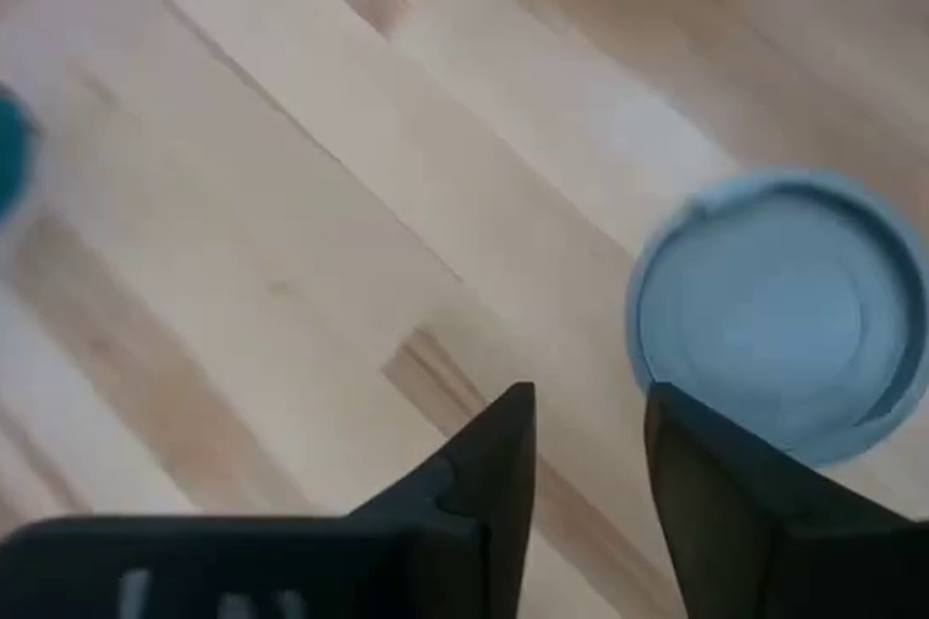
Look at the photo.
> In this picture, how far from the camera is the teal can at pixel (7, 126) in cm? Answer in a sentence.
The teal can at pixel (7, 126) appears at a camera distance of 22.2 centimetres.
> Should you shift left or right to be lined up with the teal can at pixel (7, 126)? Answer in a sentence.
To bring the tool in line with the teal can at pixel (7, 126), nudge it left.
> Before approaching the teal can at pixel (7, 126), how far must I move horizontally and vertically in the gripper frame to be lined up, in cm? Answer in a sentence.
The sideways and vertical offset from the gripper's axis to the teal can at pixel (7, 126) is 22.5 centimetres left and 4.9 centimetres up.
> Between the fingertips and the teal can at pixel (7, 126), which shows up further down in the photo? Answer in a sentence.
The fingertips are further down in the photo.
